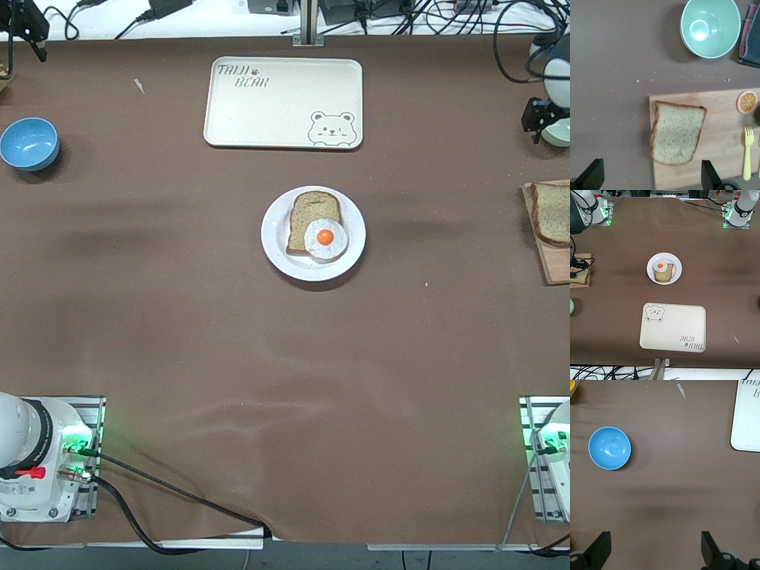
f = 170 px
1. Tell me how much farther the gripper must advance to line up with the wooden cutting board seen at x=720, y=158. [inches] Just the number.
9.8
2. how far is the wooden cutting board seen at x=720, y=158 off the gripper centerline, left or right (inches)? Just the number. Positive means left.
-6.1
